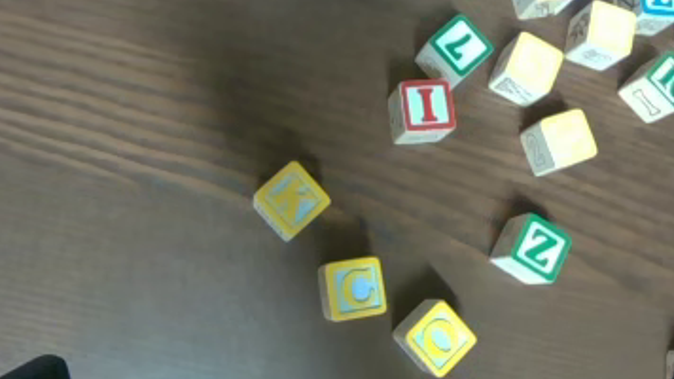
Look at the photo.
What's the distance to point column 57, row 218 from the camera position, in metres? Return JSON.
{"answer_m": 0.336}
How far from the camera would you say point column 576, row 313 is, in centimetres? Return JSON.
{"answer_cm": 37.1}
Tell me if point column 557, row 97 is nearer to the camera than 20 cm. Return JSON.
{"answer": false}
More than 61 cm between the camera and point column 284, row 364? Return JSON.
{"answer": false}
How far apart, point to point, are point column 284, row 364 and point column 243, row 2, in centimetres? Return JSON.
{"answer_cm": 21.3}
